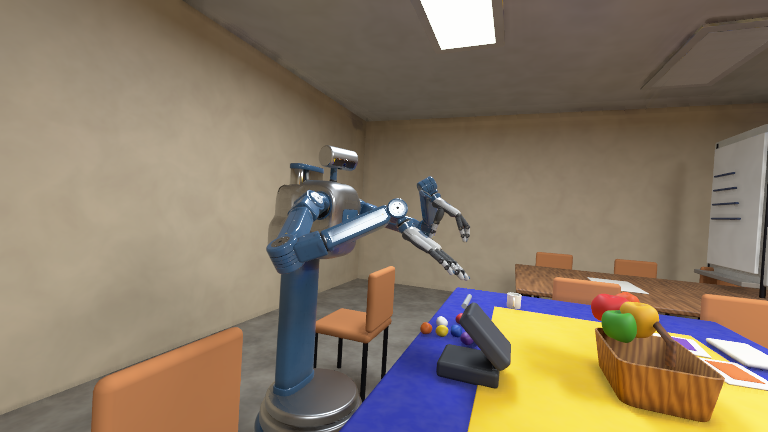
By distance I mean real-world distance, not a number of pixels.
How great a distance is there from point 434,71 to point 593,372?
3.58 metres

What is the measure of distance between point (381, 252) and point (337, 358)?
358.5cm

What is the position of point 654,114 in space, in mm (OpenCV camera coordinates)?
(3907, -1466, 4825)

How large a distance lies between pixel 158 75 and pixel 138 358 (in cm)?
230.8

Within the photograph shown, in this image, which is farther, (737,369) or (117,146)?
(117,146)

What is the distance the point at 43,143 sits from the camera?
2.09 metres

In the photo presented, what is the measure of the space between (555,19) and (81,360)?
4.50 metres

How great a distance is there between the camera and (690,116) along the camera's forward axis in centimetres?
467.6

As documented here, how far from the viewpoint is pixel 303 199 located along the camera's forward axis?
1.52m

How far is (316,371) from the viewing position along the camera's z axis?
2.12 m

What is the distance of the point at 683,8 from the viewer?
2602 mm

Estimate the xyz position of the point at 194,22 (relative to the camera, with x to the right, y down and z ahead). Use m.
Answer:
(-1.698, -1.734, 2.993)

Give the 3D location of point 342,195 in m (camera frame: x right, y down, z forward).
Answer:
(-0.218, -0.108, 1.756)

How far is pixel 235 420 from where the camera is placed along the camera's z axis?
114.3 cm

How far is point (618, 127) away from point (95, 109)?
6.14 metres

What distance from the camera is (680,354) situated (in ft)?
4.12

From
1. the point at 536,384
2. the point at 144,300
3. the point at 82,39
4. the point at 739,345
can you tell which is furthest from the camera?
the point at 144,300

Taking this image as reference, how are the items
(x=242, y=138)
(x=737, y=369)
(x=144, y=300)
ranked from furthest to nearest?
1. (x=242, y=138)
2. (x=144, y=300)
3. (x=737, y=369)

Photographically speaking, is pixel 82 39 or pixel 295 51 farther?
pixel 295 51

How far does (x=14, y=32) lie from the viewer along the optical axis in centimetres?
194.2

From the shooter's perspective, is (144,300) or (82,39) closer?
(82,39)

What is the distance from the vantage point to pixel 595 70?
374.5 centimetres

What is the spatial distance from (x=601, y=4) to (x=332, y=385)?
338.4 cm
